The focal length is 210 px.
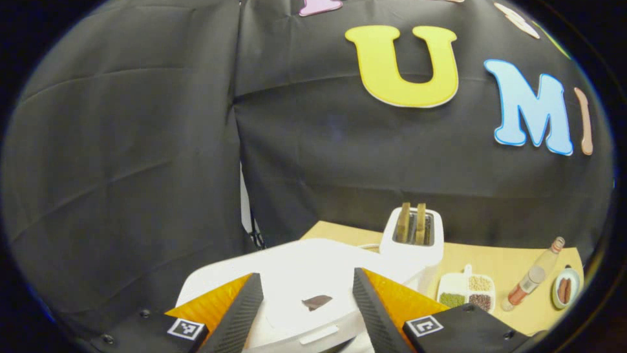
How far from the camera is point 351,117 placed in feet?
1.97

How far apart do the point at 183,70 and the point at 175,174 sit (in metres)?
0.45

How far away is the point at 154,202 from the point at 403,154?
83.7 cm

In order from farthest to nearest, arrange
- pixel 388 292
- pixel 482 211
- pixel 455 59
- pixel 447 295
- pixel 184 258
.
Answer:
pixel 184 258, pixel 482 211, pixel 455 59, pixel 447 295, pixel 388 292

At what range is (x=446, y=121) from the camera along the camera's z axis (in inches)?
18.87

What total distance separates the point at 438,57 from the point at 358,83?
0.27m

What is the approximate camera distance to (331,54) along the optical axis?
55.5cm

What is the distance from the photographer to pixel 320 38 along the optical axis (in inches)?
21.61

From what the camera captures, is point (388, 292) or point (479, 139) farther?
point (479, 139)

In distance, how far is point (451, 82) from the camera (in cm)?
42.6

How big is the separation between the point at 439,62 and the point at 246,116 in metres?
0.72

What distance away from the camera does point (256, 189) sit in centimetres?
87.4

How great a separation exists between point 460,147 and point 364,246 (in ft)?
1.48

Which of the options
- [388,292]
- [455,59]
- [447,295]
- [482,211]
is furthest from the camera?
[482,211]

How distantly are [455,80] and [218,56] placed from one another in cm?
87.1

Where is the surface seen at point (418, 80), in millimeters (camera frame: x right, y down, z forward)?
(302, -316, 478)

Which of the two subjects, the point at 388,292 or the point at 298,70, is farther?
the point at 298,70

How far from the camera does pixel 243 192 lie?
923 mm

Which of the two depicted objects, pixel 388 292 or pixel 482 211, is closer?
pixel 388 292

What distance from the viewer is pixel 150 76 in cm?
45.6

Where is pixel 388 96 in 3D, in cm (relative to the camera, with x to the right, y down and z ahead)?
(21.8, -26.3, 52.8)

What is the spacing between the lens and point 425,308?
78 millimetres

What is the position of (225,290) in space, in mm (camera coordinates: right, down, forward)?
(-58, 86, 108)
